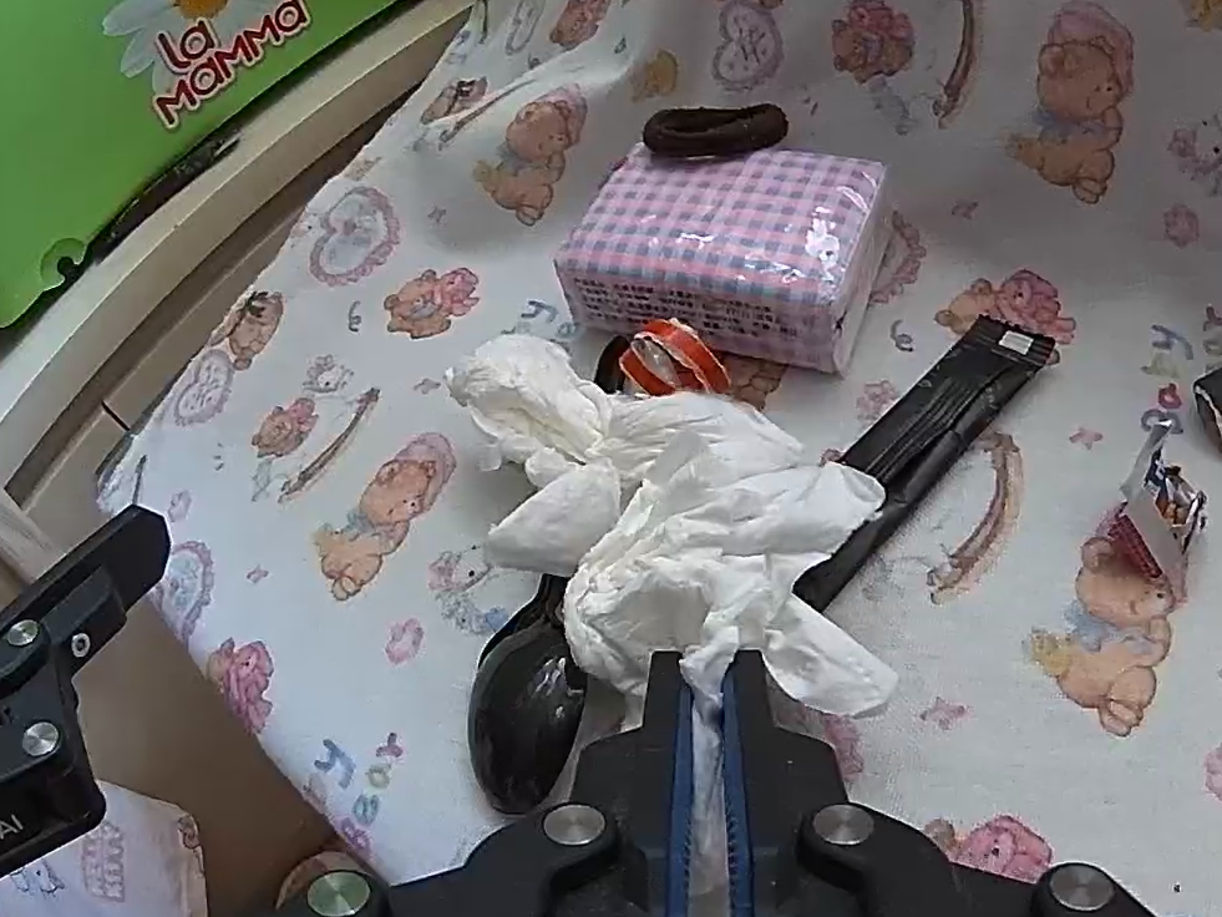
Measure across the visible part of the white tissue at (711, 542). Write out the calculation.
Physical size: about 5.6 cm
Edges: (566, 633), (838, 463)
Size in pixels = sqrt((838 - 566)^2 + (633 - 463)^2) = 321 px
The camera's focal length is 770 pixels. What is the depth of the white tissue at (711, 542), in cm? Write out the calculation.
Depth = focal length * physical size / size in pixels = 770 * 5.6 / 321 = 13.4 cm
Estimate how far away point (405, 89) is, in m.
0.356
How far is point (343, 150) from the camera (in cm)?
34.9
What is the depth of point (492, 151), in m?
0.219
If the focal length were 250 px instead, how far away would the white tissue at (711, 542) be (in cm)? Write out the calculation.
Depth = focal length * physical size / size in pixels = 250 * 5.6 / 321 = 4.4 cm
